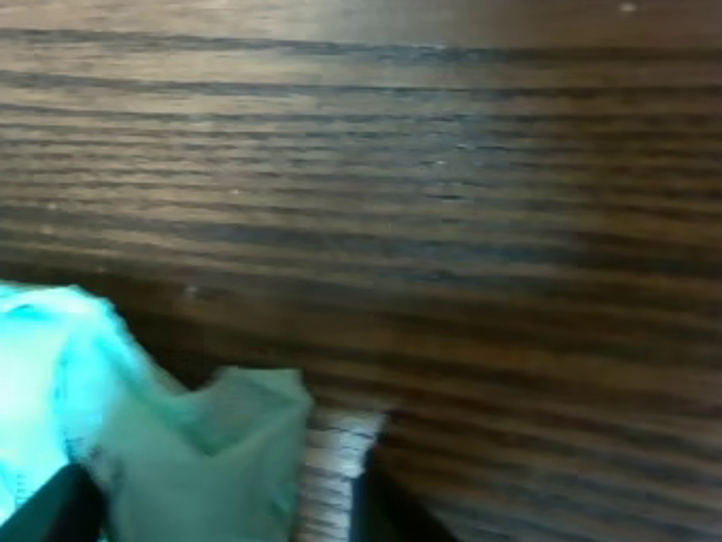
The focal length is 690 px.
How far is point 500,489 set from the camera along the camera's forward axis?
94mm

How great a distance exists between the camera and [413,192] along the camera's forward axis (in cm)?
8.4

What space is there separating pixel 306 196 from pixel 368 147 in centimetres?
1.0

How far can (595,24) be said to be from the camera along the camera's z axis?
0.242 feet

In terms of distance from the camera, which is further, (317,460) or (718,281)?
(317,460)

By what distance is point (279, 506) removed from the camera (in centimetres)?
9.5

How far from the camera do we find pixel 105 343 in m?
0.09

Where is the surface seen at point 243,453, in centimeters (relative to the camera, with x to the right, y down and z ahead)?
(-1.5, 2.4, 8.9)

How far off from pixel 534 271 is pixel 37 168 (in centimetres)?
7.1

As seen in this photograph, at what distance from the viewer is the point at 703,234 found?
7.8 cm

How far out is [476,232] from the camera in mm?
84

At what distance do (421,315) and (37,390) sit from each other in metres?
0.05

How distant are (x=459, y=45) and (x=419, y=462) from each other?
53mm

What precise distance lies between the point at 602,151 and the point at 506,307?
0.02m

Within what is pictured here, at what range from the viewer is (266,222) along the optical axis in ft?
0.30

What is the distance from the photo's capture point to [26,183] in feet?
0.32

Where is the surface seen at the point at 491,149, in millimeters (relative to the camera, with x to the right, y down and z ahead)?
(14, -14, 80)

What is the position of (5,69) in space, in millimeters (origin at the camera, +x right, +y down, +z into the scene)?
(-52, -30, 93)

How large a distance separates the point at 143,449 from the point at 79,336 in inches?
0.66

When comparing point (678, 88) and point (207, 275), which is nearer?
point (678, 88)
